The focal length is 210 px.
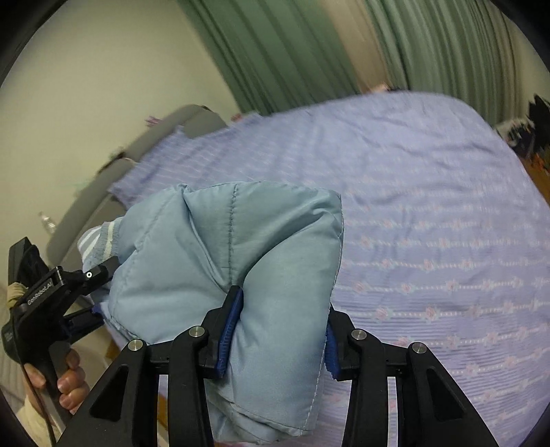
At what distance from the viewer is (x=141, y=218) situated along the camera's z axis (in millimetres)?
137

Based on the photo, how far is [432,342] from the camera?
8.96 inches

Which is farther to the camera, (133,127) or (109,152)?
(133,127)

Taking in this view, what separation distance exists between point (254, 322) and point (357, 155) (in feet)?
2.091

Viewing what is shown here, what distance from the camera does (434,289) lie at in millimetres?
280

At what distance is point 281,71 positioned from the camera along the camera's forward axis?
171.6cm

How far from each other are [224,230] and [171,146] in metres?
1.458

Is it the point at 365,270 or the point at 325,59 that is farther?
the point at 325,59

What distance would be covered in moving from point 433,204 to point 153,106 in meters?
2.108

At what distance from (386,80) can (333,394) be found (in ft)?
7.359

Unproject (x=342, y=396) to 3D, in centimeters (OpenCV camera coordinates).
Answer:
(9.5, 23.8, 23.6)

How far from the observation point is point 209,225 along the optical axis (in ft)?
0.407

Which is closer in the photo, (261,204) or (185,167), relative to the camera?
(261,204)

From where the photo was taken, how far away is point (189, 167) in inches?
40.03

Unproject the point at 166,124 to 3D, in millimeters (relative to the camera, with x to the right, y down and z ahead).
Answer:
(-882, -873, 1333)

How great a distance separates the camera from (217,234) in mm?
122

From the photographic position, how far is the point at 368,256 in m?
0.379

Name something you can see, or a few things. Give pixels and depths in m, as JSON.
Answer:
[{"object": "grey headboard", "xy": [144, 144], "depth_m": 1.209}, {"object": "purple bed sheet", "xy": [430, 206], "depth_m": 0.385}, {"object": "light blue padded pants", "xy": [220, 261], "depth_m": 0.121}]
